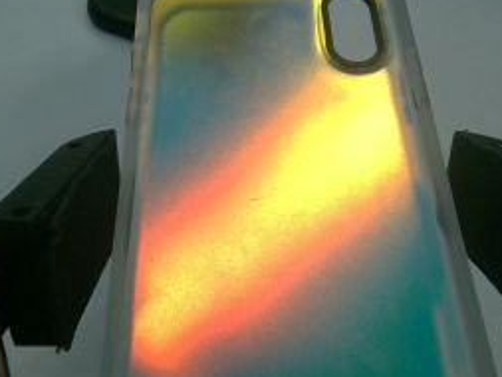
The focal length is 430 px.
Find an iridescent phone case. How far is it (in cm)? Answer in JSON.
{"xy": [292, 284], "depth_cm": 7.9}
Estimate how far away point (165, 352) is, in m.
0.075
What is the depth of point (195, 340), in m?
0.076
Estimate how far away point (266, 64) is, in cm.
9.6
